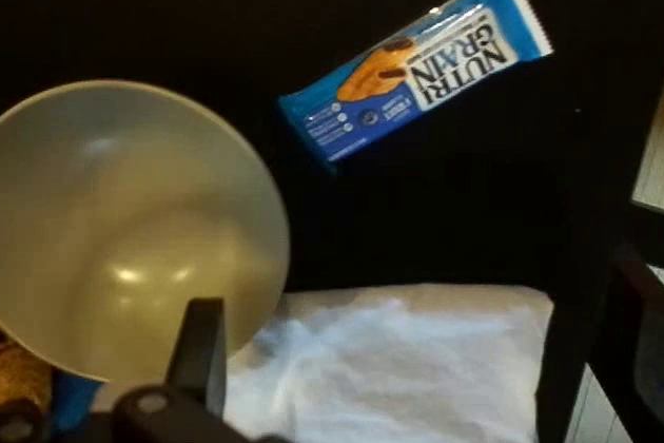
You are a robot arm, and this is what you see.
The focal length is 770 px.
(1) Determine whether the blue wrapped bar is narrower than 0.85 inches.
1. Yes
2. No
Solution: 2
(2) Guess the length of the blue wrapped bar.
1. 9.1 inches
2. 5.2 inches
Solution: 2
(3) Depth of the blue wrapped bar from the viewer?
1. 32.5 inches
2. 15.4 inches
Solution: 2
